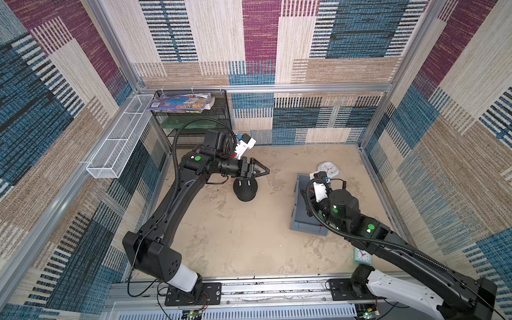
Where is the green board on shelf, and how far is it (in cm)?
(177, 122), 100.0 cm
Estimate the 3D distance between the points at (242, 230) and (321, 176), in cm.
47.7
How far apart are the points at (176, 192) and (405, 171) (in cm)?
96.9
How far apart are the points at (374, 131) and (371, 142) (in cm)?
6.7
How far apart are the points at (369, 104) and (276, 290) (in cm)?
99.1
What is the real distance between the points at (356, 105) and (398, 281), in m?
0.822
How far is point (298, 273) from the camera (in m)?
0.799
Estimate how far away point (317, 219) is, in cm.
47.8
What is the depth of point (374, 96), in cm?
102.7
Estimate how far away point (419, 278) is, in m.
0.462
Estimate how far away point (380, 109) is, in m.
1.047
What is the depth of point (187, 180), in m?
0.492
